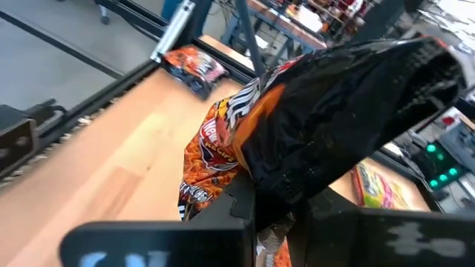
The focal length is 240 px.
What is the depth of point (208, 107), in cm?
45.2
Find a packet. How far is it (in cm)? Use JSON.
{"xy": [188, 63], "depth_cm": 46.4}
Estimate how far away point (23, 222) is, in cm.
19.9
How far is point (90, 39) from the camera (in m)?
1.768
